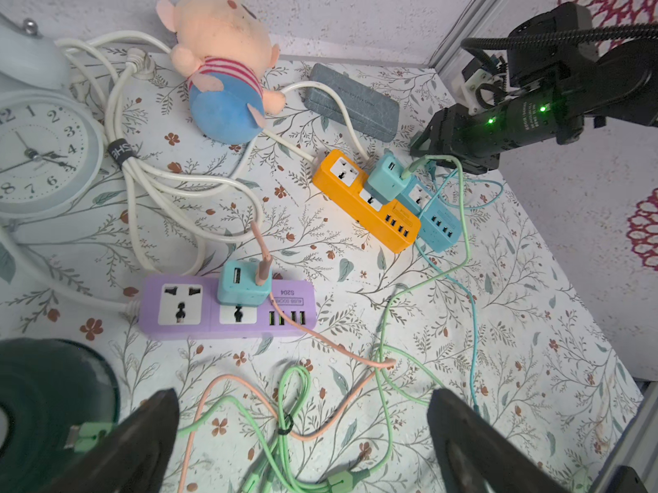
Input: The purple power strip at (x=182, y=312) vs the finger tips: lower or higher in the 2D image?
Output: In the 2D image, the purple power strip at (x=182, y=312) appears higher than the finger tips.
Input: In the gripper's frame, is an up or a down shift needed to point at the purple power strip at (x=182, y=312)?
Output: Go down.
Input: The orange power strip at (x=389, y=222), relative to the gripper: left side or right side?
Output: Right!
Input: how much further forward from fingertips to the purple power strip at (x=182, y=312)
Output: Looks like 12.6 centimeters.
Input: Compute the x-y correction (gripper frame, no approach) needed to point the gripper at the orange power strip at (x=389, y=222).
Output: It's 10.3 centimeters right and 5.0 centimeters down in the gripper's frame.
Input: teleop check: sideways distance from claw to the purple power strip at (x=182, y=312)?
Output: Probably 10.9 centimeters left.
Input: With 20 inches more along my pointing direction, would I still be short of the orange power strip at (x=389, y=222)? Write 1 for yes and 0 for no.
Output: 0
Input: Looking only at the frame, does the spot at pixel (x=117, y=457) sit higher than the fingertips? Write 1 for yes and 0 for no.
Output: 0.
